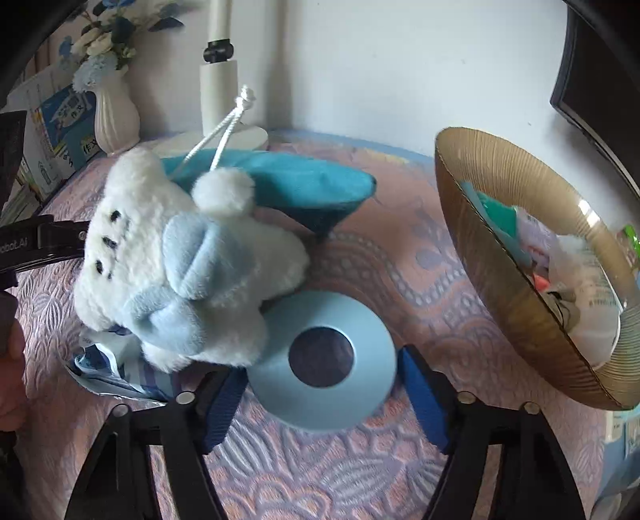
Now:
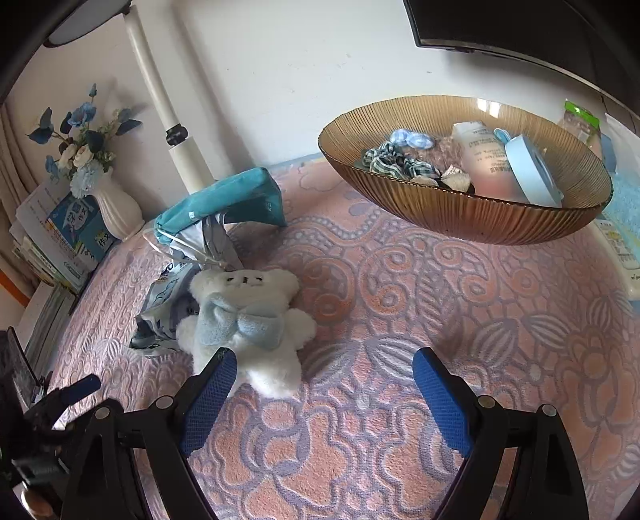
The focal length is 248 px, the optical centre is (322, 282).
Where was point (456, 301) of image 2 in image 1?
hidden
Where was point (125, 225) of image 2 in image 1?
[115, 138]
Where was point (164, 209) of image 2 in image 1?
[166, 132]
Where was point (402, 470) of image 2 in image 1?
out of view
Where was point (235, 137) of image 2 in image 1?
[286, 81]
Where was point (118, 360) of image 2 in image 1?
[56, 338]
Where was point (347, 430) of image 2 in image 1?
out of view
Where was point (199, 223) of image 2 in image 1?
hidden
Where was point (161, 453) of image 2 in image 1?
on the gripper
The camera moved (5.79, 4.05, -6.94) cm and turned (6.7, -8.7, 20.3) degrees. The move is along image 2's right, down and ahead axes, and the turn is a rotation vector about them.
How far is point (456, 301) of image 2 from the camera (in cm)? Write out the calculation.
Match in image 1: hidden, so can't triangulate
Depth ≈ 13.8 cm
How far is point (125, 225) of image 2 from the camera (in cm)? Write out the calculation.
Match in image 1: (115, 138)
Lens distortion: too large to triangulate
Depth ≈ 40.8 cm
